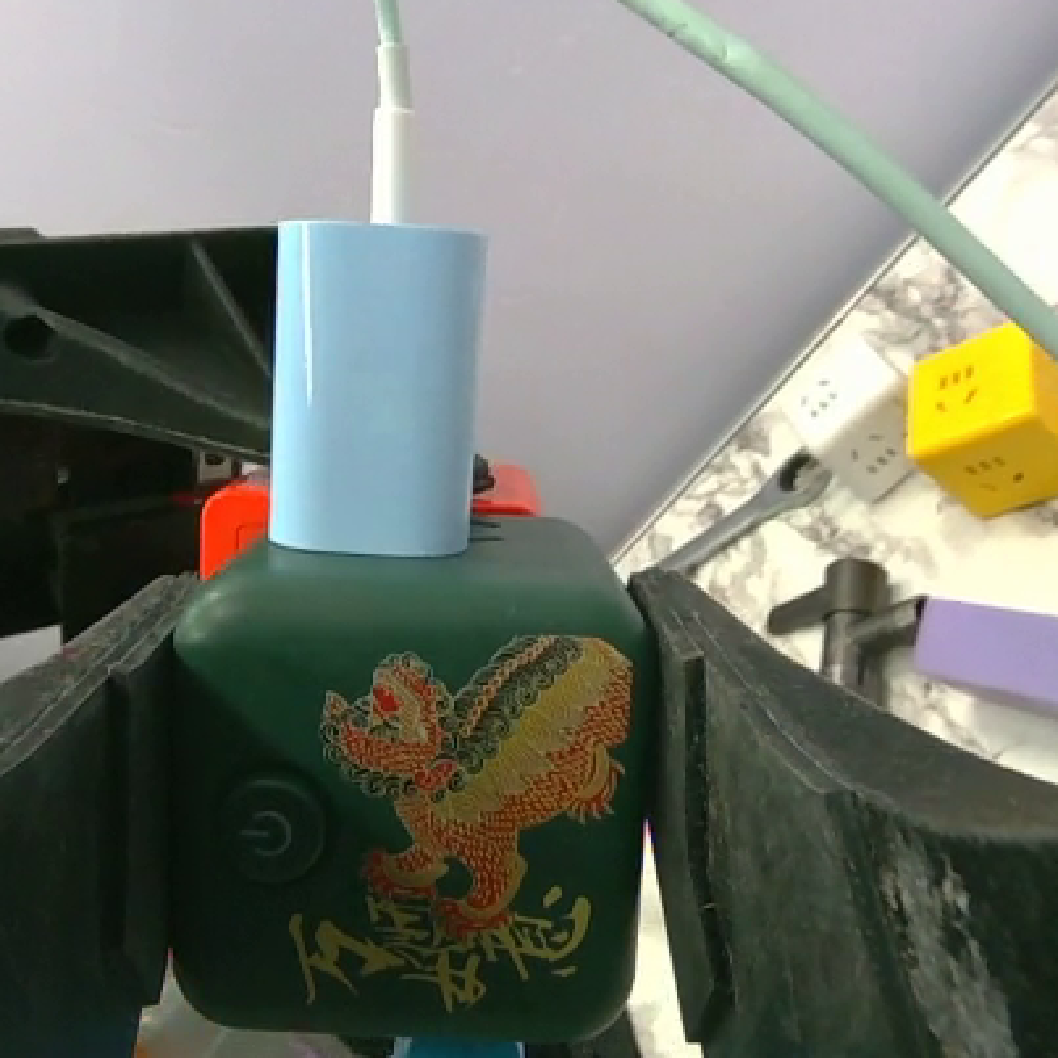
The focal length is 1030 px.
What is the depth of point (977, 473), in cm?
45.8
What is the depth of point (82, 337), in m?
0.180
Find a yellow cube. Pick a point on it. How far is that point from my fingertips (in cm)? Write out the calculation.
Where the fingertips would meet: at (421, 596), depth ~ 14.9 cm
Yellow cube: at (1001, 426), depth ~ 43.2 cm
Forward = object depth - fingertip depth = 43.2 - 14.9 = 28.3 cm
Right of the fingertips ~ 23.3 cm
Down from the fingertips ~ -3.4 cm
Straight-line distance = sqrt(forward**2 + right**2 + down**2) = sqrt(28.3**2 + 23.3**2 + (-3.4)**2) = 36.8 cm
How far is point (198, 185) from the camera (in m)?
0.626
